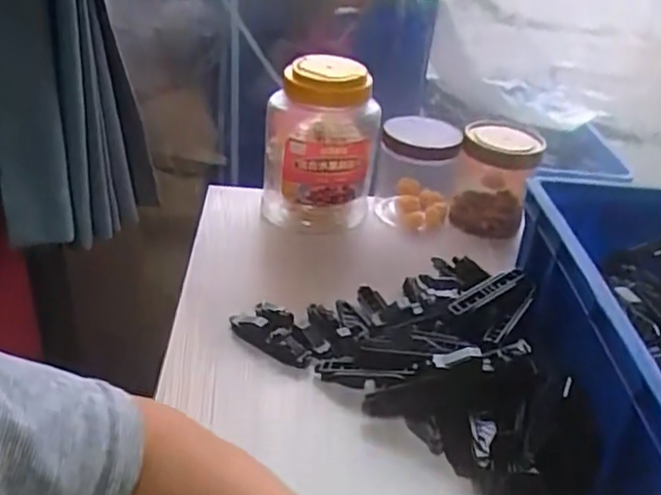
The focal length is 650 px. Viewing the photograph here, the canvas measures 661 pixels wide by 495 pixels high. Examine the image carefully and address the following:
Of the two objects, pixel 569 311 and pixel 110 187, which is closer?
pixel 569 311

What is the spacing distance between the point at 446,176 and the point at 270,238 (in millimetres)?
207

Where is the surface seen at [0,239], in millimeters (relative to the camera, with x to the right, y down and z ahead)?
(-370, -9, 728)

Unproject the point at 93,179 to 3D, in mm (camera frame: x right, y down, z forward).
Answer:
(-281, -81, 772)

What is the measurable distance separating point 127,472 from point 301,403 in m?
0.230

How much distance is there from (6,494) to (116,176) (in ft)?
1.954

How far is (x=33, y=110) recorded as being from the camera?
2.366 ft

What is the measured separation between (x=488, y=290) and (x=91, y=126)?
488 millimetres

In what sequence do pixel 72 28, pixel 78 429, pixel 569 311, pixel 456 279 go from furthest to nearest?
pixel 72 28 > pixel 456 279 > pixel 569 311 > pixel 78 429

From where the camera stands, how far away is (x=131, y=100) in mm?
752

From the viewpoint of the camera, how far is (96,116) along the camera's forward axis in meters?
0.736

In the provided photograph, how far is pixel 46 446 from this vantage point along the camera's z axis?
0.263 m

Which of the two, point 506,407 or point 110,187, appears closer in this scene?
point 506,407

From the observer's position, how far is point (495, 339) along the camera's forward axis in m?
0.505

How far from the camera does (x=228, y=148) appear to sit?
1.041 meters

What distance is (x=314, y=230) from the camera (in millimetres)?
678

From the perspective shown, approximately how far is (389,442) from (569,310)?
16.2cm

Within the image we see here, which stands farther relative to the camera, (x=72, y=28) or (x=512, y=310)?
(x=72, y=28)

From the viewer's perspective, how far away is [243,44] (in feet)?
2.931

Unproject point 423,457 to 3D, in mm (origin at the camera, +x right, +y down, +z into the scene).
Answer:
(65, 147, 456)

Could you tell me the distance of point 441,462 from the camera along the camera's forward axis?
0.452m

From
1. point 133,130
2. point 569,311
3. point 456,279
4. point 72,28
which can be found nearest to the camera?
point 569,311
